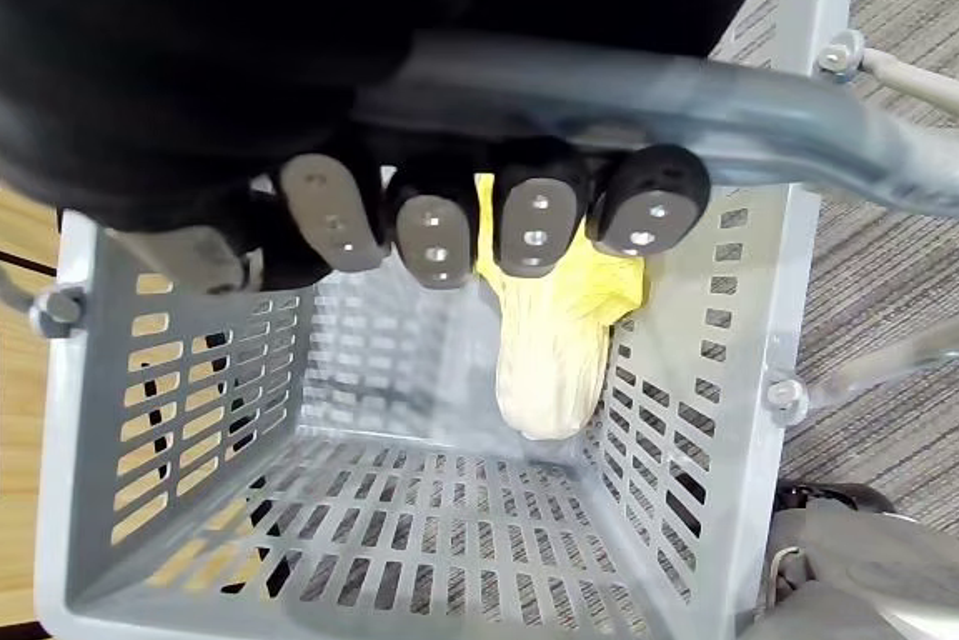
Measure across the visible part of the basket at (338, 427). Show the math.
Real span ≈ 24.9 cm
Opposite edges: (47, 427), (780, 427)
Apparent span = 780 - 47 = 733 px
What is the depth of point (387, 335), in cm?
36.4
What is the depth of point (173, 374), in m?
0.23
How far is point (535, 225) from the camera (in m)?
0.08
